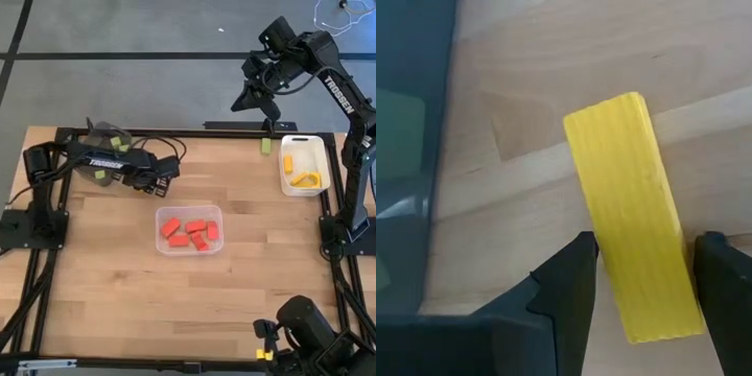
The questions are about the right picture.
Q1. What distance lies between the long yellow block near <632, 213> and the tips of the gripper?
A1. 17 mm.

